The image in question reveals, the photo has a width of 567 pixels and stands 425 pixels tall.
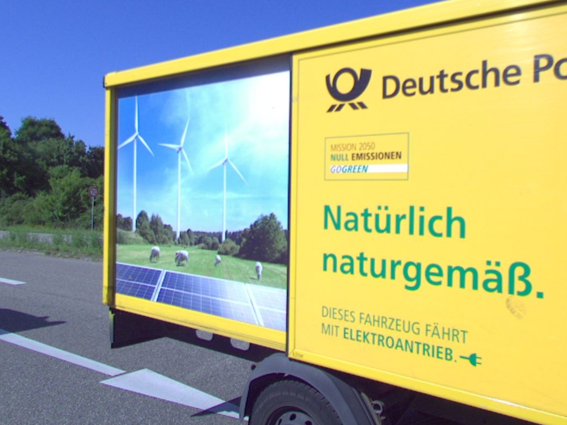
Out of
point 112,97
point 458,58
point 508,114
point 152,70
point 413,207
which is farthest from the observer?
point 112,97

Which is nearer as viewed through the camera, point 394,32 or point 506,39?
point 506,39

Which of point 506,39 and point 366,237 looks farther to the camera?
point 366,237

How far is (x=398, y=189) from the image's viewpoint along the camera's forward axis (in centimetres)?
232

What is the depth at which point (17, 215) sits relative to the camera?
4347 centimetres

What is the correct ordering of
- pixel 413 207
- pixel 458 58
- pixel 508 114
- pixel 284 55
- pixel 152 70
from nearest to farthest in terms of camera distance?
pixel 458 58 < pixel 413 207 < pixel 508 114 < pixel 284 55 < pixel 152 70

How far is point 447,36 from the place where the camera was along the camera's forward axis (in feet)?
7.17

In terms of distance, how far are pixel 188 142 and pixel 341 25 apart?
114 centimetres

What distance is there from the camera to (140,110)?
340 cm

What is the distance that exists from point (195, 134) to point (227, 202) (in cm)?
43

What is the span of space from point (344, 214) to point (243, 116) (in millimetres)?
811

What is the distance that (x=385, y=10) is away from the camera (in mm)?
2307

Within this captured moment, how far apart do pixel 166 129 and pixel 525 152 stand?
1.96 meters

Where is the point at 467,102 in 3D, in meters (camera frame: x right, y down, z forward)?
(0.68, -0.40, 2.15)

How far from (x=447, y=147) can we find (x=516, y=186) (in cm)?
29

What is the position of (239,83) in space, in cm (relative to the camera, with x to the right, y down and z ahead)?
(-23, -65, 289)

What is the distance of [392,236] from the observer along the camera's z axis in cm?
234

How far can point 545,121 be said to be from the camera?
1999 millimetres

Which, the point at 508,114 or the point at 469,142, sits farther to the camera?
the point at 508,114

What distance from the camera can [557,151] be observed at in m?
1.99

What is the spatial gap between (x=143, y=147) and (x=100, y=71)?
0.53 metres

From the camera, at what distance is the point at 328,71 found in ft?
8.22

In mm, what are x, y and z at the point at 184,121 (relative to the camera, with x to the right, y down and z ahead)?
(-561, -502, 3156)
